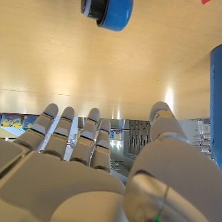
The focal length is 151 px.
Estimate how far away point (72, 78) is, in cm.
43.7
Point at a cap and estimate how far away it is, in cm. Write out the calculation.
Pixel: (106, 13)
Edge pixels: (84, 15), (130, 15)
Apparent size = 130 - 84 = 46 px
True size ~ 4.9 cm
Depth = focal length * true size / apparent size = 151 * 4.9 / 46 = 16.1 cm
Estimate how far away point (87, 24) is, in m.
0.225
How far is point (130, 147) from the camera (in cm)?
622.6
